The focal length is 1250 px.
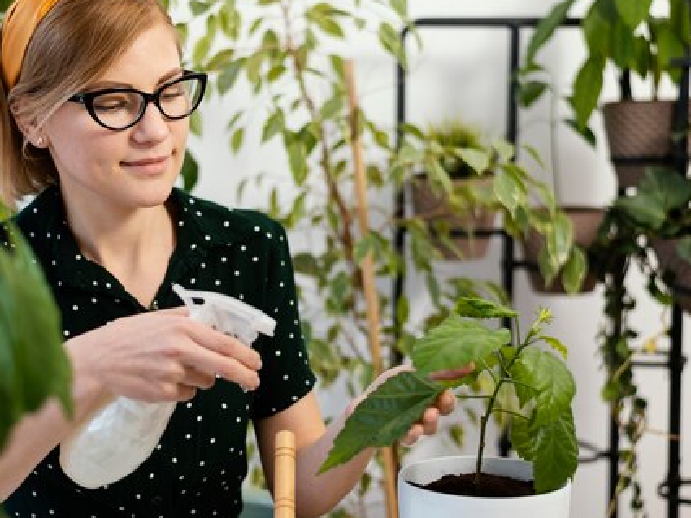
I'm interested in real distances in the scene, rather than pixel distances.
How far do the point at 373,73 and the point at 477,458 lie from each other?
64.5 inches

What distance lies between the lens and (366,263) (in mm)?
2396

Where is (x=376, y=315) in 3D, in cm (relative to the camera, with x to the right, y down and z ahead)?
(6, 11, 240)

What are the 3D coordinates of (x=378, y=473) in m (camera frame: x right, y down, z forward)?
(0.07, 0.47, 2.77)

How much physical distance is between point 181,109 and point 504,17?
4.49 ft

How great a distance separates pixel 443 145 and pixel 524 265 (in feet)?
1.01

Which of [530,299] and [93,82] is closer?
[93,82]

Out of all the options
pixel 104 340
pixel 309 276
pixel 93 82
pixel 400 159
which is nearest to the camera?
pixel 104 340

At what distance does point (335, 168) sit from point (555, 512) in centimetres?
144

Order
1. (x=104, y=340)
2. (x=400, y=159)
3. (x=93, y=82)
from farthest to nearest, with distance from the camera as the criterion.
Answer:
(x=400, y=159) > (x=93, y=82) > (x=104, y=340)

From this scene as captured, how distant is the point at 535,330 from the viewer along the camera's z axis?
1.06 meters

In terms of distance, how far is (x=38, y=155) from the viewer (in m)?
1.59

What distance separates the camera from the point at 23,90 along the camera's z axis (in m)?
1.46

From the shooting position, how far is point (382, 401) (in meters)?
1.05

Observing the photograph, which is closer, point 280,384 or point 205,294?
point 205,294

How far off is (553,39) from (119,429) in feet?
6.03

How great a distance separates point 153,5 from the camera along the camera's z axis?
1.47 m

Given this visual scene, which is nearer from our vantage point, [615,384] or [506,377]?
[506,377]

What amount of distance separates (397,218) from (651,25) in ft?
2.02

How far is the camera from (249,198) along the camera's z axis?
2.68m

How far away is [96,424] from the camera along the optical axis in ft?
3.43

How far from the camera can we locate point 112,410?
1.04 m

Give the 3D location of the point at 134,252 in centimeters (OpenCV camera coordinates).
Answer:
(-26, -1, 155)
